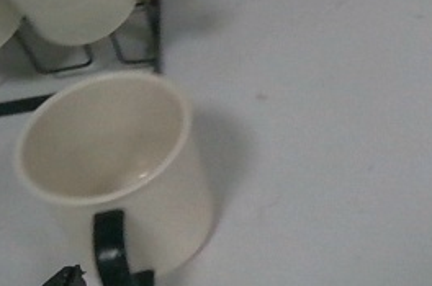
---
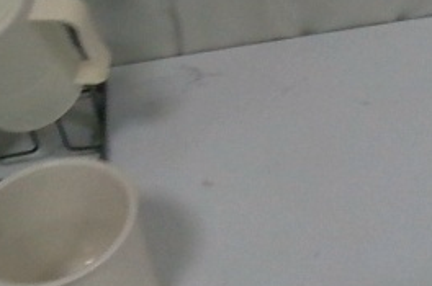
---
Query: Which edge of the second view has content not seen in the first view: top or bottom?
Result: top
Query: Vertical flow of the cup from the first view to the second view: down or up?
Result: down
